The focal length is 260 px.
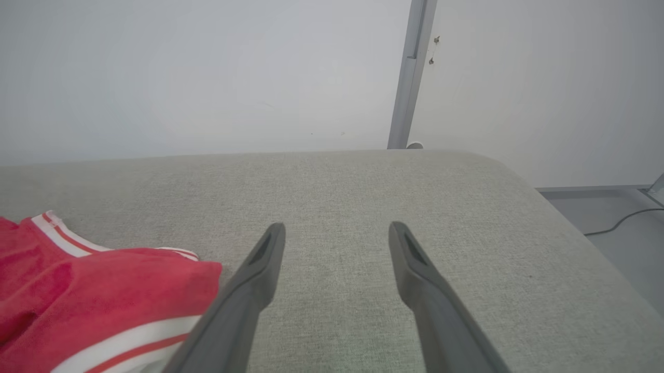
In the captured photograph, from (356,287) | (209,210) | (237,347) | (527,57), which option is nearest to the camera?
(237,347)

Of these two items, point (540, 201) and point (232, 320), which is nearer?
point (232, 320)

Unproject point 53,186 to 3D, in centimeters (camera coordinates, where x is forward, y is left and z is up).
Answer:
(28.6, 32.3, 0.0)

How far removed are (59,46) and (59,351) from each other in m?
0.52

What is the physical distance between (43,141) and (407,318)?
699mm

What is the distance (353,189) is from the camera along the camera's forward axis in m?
0.30

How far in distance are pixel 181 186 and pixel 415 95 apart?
1.646 feet

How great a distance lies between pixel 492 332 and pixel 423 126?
536mm

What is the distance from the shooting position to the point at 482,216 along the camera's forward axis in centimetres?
27.2

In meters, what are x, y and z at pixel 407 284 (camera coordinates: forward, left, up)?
(0.082, -0.025, -0.031)

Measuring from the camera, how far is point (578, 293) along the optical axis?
0.662 feet

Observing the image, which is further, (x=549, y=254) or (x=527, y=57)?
(x=527, y=57)

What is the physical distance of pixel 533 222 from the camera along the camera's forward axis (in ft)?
0.89

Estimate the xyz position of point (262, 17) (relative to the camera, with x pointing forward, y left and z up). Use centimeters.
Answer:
(40.5, 10.8, 27.1)

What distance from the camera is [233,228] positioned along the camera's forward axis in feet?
0.78

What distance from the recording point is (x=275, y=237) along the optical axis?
0.10 metres

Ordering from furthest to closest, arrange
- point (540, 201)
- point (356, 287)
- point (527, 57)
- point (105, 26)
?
1. point (527, 57)
2. point (105, 26)
3. point (540, 201)
4. point (356, 287)

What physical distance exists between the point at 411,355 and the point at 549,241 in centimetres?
19.6

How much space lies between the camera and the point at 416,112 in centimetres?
60.8

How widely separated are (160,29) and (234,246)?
396 millimetres

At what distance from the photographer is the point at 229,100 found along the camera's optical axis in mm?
477

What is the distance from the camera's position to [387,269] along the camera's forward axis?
211 millimetres

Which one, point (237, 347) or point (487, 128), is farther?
point (487, 128)
